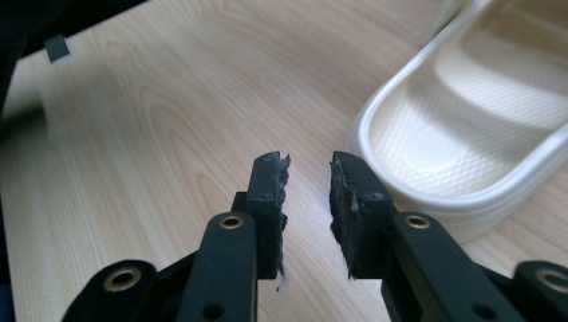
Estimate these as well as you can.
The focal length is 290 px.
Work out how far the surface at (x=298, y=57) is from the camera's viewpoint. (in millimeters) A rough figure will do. The estimated depth of the surface at (x=298, y=57) from the camera is 253mm.
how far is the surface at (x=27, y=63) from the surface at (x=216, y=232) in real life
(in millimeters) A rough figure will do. The distance of the surface at (x=216, y=232) from the surface at (x=27, y=63) is about 367mm.
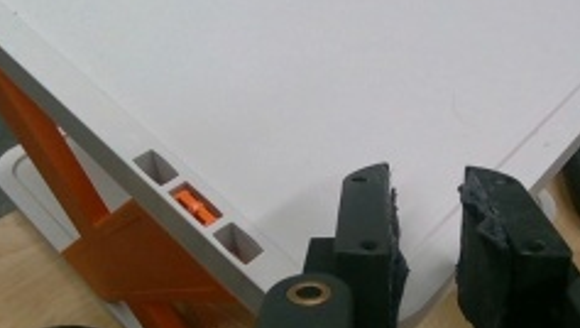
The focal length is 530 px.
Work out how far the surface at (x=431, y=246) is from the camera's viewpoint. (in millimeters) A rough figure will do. The estimated depth of the surface at (x=431, y=246) from the camera is 110mm.
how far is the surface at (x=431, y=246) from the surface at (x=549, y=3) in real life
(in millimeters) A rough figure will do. The distance of the surface at (x=549, y=3) from the surface at (x=431, y=246) is about 133mm.
